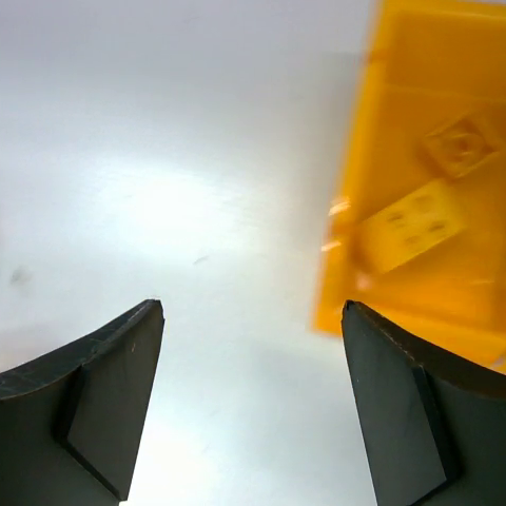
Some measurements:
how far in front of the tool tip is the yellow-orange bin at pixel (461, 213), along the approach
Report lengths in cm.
The axial distance from the jaws to the yellow-orange bin at pixel (461, 213) is 8.7 centimetres.

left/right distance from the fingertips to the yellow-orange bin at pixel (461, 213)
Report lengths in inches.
Measured left/right from the fingertips, the yellow-orange bin at pixel (461, 213) sits 4.6 inches right.

